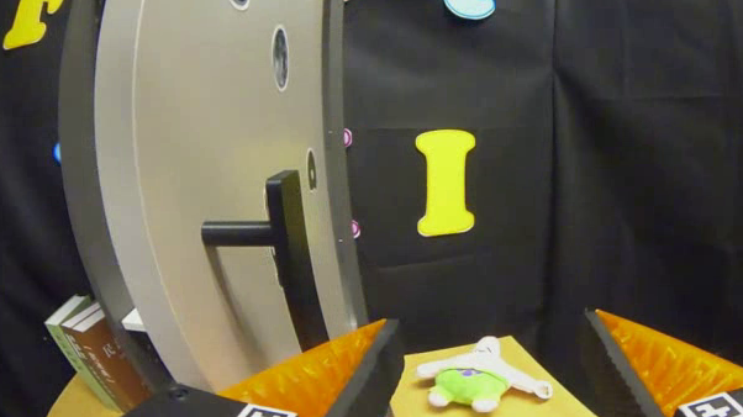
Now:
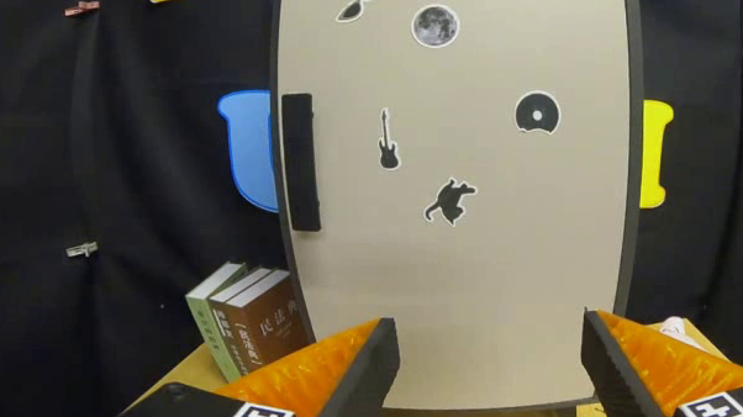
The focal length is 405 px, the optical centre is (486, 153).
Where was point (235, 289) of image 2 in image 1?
[79, 317]
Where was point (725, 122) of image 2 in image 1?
[532, 144]
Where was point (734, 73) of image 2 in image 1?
[542, 95]
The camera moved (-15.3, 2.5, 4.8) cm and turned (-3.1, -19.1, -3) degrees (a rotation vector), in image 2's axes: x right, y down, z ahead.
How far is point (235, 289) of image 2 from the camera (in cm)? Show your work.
Match in image 1: (79, 317)
Lens distortion: too large to triangulate
Depth ≈ 51.0 cm
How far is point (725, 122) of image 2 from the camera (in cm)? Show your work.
Match in image 1: (532, 144)
Lens distortion: too large to triangulate
Depth ≈ 92.8 cm
